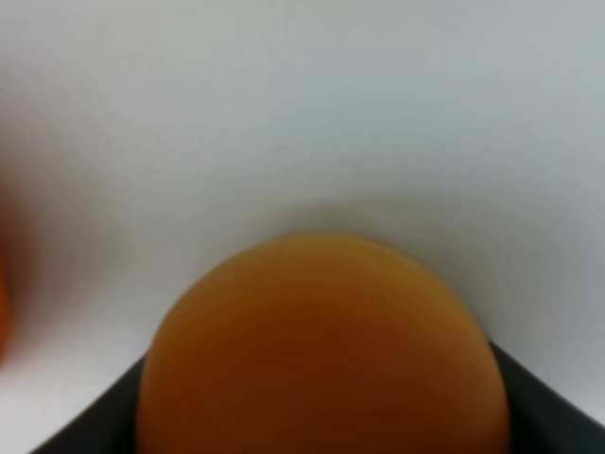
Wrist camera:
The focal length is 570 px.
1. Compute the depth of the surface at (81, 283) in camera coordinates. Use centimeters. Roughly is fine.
12 centimeters
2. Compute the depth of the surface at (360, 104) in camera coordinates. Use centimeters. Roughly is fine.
10 centimeters
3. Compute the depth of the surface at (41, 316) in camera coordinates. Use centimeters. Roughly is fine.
12 centimeters
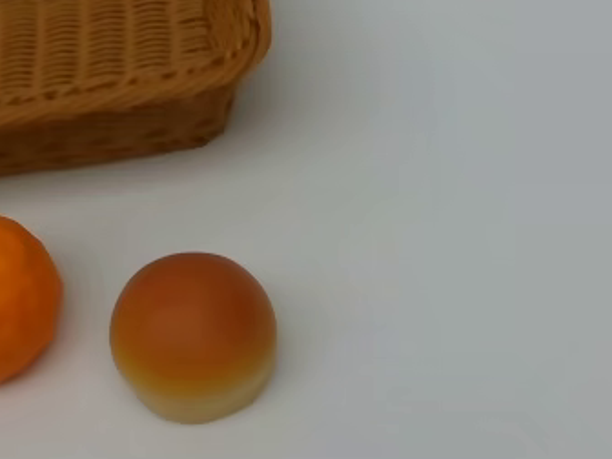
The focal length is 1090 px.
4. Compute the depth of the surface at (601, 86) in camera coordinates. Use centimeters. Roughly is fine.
55 centimeters
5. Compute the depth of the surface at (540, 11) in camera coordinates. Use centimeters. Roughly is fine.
59 centimeters
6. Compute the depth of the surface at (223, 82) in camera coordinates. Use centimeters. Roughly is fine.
47 centimeters
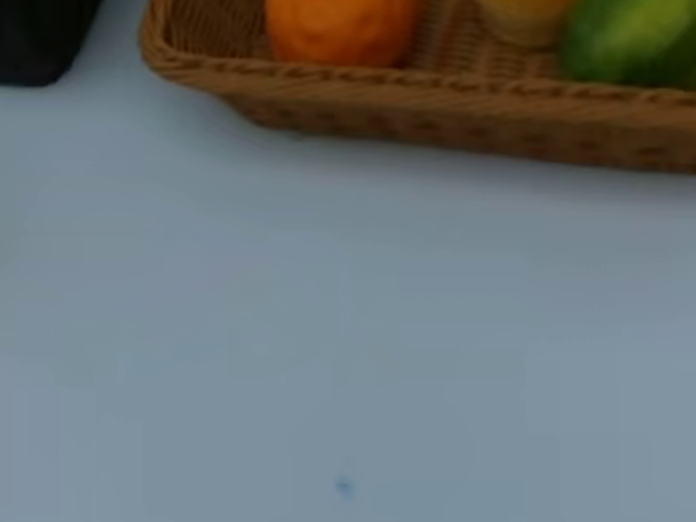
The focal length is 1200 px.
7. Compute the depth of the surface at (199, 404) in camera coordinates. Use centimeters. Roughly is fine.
50 centimeters
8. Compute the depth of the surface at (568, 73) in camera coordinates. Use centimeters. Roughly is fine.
53 centimeters
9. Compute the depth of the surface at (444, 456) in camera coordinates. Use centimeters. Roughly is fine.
48 centimeters
